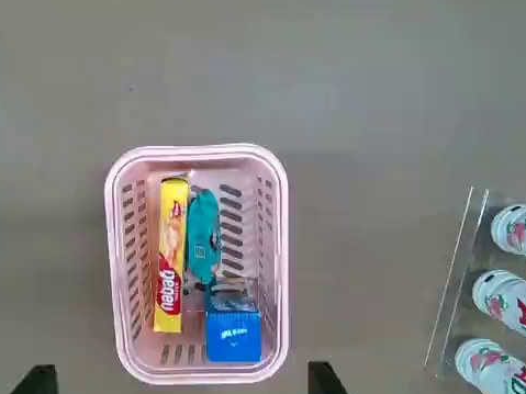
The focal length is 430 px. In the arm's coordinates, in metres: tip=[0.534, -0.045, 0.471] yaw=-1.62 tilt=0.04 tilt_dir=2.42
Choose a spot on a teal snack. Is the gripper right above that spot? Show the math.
Teal snack: pixel (202, 217)
Going straight down, the gripper lands at: (213, 211)
Gap right in the image ≈ -0.015 m
Gap up in the image ≈ -0.009 m
Image right, in the arm's axes = (cos(yaw), sin(yaw)) = (cos(-1.62), sin(-1.62)) = (-0.049, -0.999)
Image up, in the arm's axes = (-sin(yaw), cos(yaw)) = (0.999, -0.049)
Move = gap right × image right + gap up × image up = -0.015 × (-0.049, -0.999) + (-0.009) × (0.999, -0.049) = (-0.008, 0.015) m
Goal = tip + move = (0.534, -0.045) + (-0.008, 0.015) = (0.526, -0.030) m
Length of the move = √((-0.008)² + 0.015²) = 0.017 m
Lined up (within 0.02 m)? 0.017 < 0.02, so yes
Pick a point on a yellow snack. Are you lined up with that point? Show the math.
Yellow snack: pixel (172, 188)
Going straight down, the gripper lands at: (213, 211)
Gap right in the image ≈ -0.048 m
Gap up in the image ≈ 0.035 m
Image right, in the arm's axes = (cos(yaw), sin(yaw)) = (cos(-1.62), sin(-1.62)) = (-0.049, -0.999)
Image up, in the arm's axes = (-sin(yaw), cos(yaw)) = (0.999, -0.049)
Move = gap right × image right + gap up × image up = -0.048 × (-0.049, -0.999) + 0.035 × (0.999, -0.049) = (0.037, 0.046) m
Goal = tip + move = (0.534, -0.045) + (0.037, 0.046) = (0.571, 0.001) m
Length of the move = √(0.037² + 0.046²) = 0.059 m
Lined up (within 0.02 m)? 0.059 ≥ 0.02, so no
